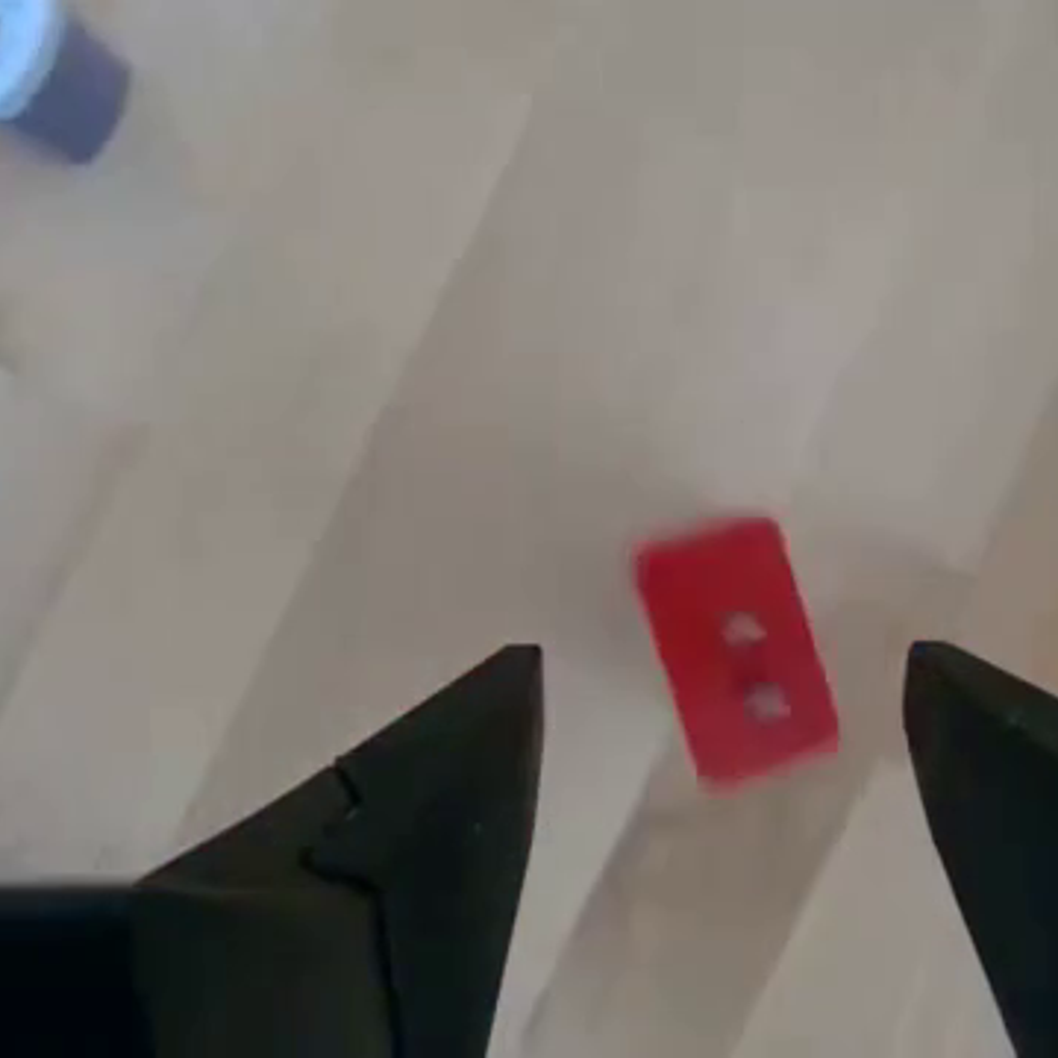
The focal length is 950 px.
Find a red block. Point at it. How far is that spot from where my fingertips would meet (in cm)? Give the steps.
Where the fingertips would meet: at (738, 685), depth: about 10.9 cm
Red block: at (718, 589), depth: about 17.0 cm
Ahead = object depth - fingertip depth = 17.0 - 10.9 = 6.1 cm
Right of the fingertips: about 0.2 cm
Down from the fingertips: about -0.7 cm
Total distance = sqrt(ahead^2 + right^2 + down^2) = sqrt(6.1^2 + 0.2^2 + (-0.7)^2) = 6.1 cm
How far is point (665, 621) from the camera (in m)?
0.168
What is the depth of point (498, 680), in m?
0.094
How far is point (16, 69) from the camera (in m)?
0.178
